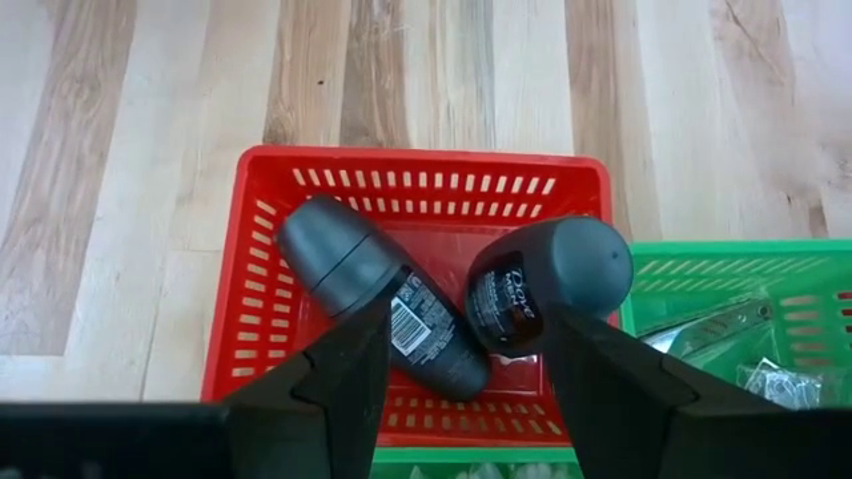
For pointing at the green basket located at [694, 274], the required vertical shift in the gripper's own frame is down.
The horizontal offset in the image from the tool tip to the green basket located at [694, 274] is 10.7 cm to the right.
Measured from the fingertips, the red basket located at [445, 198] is 10.5 cm away.
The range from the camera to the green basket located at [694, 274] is 18.9 cm.
